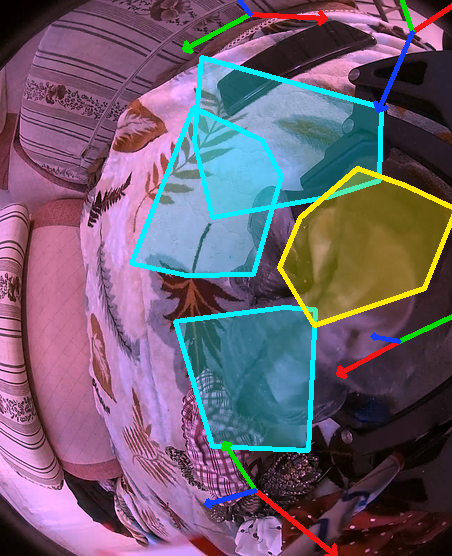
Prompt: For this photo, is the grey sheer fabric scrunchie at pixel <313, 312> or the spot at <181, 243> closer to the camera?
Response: the grey sheer fabric scrunchie at pixel <313, 312>

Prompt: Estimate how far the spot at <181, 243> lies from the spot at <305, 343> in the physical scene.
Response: about 13.8cm

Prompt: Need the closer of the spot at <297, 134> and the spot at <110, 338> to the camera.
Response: the spot at <297, 134>

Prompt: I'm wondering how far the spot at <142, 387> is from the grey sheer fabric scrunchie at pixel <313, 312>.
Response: about 22.4cm

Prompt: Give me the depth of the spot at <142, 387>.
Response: about 20.4cm

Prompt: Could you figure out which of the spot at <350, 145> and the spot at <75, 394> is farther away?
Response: the spot at <75, 394>

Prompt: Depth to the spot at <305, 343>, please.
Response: about 6.4cm

